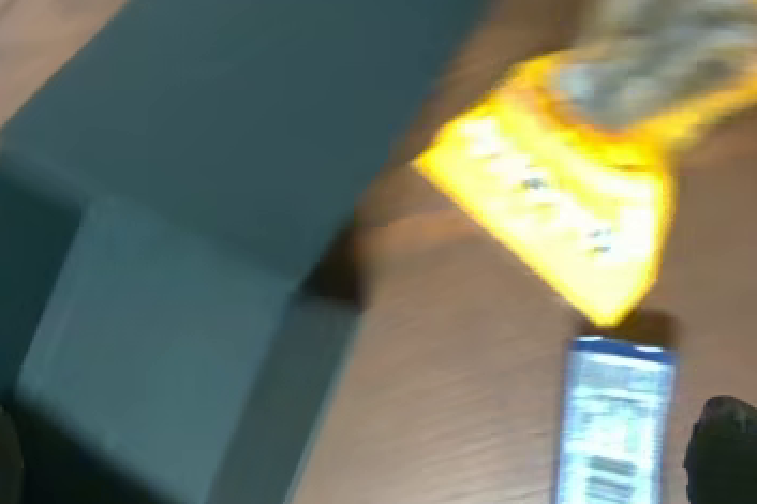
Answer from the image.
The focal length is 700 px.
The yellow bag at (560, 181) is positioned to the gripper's right.
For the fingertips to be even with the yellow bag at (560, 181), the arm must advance nineteen centimetres.
